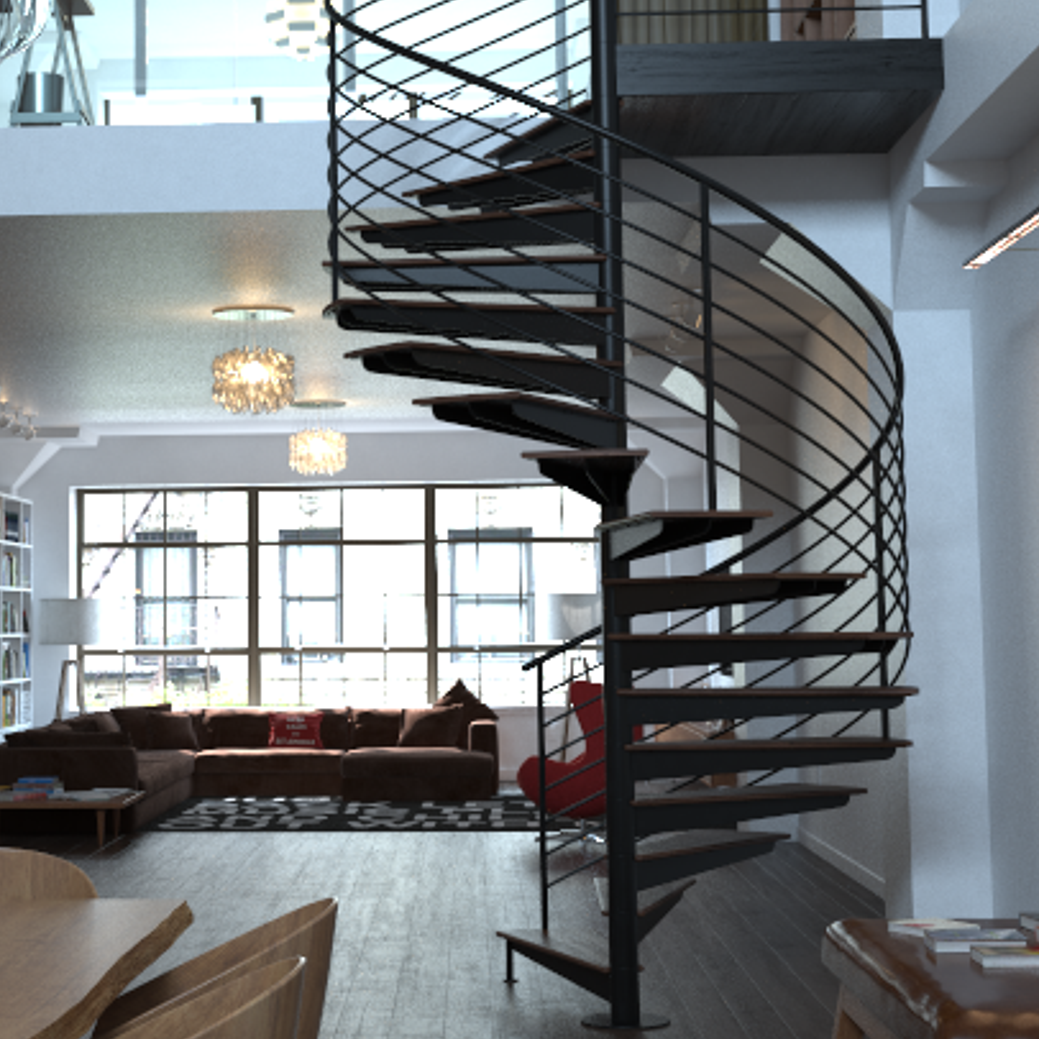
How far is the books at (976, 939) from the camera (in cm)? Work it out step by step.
Edge pixels: (926, 942), (1025, 939)
True span ~ 26.9 cm
Apparent span = sqrt((1025 - 926)**2 + (942 - 939)**2) = 99 px
Focal length ~ 2270 px
Depth = focal length * true span / apparent span = 2270 * 26.9 / 99 = 616.8 cm
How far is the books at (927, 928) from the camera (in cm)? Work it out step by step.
Edge pixels: (887, 928), (979, 928)
True span ~ 26.3 cm
Apparent span = 979 - 887 = 92 px
Depth = focal length * true span / apparent span = 2270 * 26.3 / 92 = 648.9 cm
